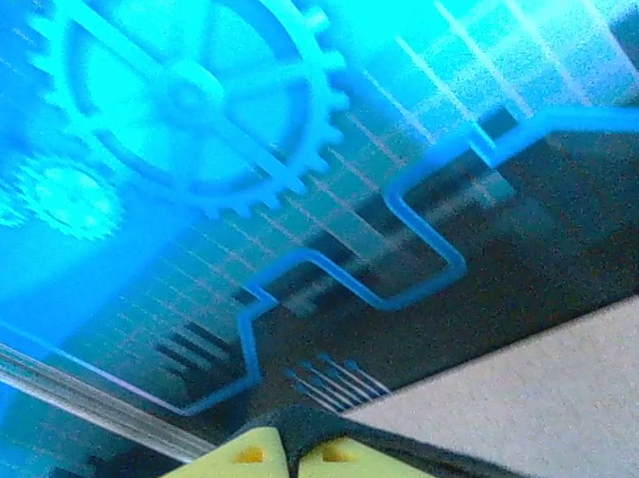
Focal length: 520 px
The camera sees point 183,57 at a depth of 0.44 m.
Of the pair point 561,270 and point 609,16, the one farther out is point 561,270.
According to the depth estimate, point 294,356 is 0.74 m from the camera.
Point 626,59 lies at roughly 0.41 m from the camera.
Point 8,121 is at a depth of 0.50 m.
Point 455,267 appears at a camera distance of 0.58 m.
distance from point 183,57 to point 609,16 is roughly 0.33 m
